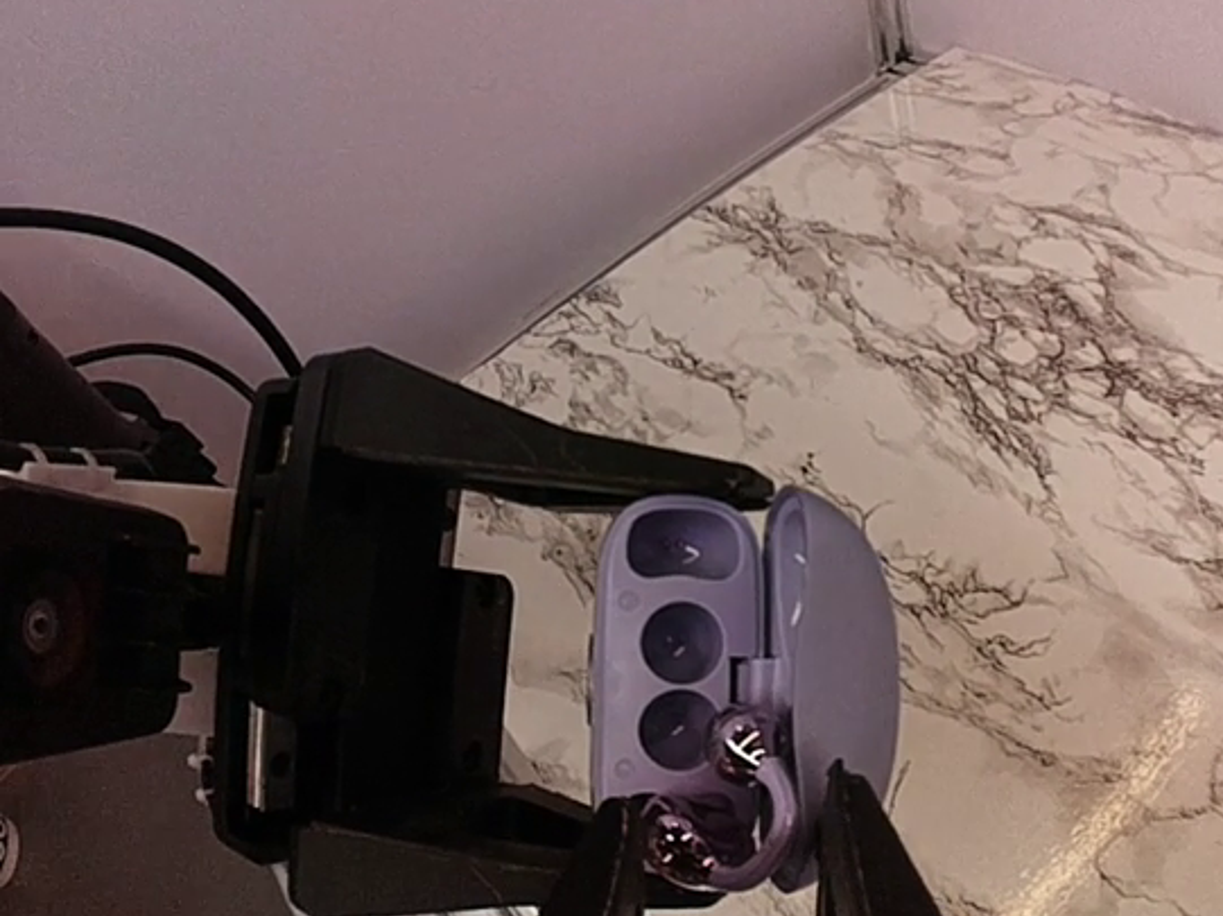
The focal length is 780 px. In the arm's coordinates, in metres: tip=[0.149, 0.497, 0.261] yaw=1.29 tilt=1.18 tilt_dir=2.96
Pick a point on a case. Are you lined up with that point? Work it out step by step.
Case: pixel (679, 552)
Where the gripper would land if it went straight down: (742, 850)
Offset right in the picture ≈ -0.007 m
Offset up in the picture ≈ 0.048 m
Picture right, in the arm's axes = (cos(yaw), sin(yaw)) = (cos(1.29), sin(1.29)) = (0.277, 0.961)
Picture up, in the arm's axes = (-sin(yaw), cos(yaw)) = (-0.961, 0.277)
Move = offset right * picture right + offset up * picture up = -0.007 * (0.277, 0.961) + 0.048 * (-0.961, 0.277) = (-0.048, 0.007) m
Goal = tip + move = (0.149, 0.497) + (-0.048, 0.007) = (0.101, 0.504) m
Length of the move = sqrt((-0.048)^2 + 0.007^2) = 0.049 m
Lined up (within 0.02 m)? 0.049 >= 0.02, so no
